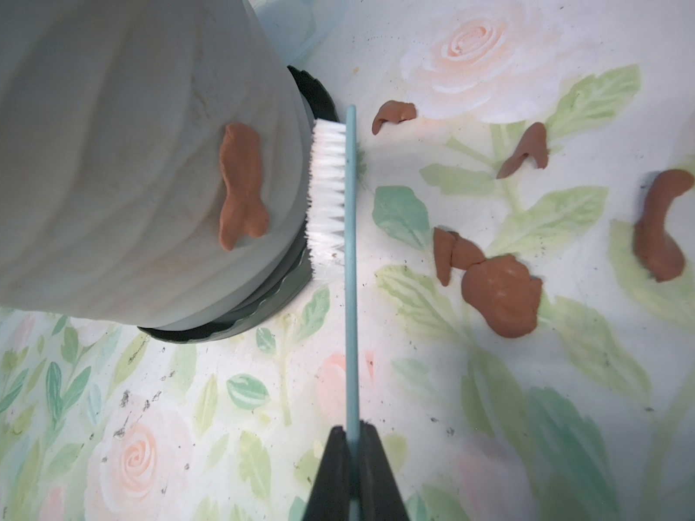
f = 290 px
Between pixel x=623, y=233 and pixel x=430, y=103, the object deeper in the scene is pixel x=430, y=103.
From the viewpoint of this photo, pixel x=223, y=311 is 172 millimetres away.
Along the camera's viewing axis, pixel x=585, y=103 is 165 millimetres out.
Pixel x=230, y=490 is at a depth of 171 millimetres.
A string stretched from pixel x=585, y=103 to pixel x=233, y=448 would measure 279 millimetres.
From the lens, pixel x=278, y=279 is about 183 millimetres away.
